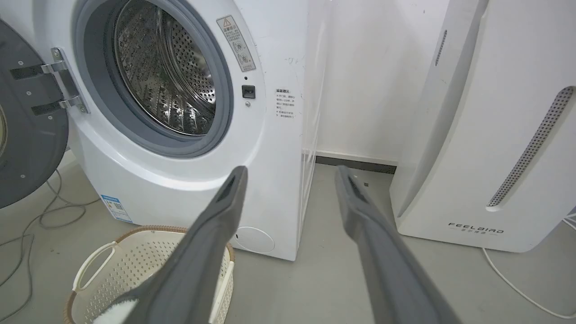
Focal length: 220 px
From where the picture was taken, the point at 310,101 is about 0.433 metres away.
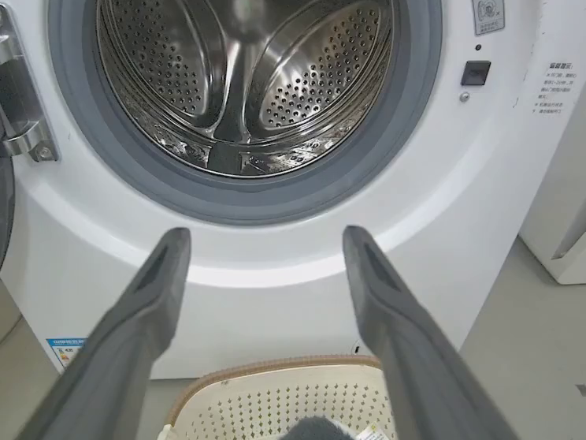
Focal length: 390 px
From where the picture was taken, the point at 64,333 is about 0.513 metres away.
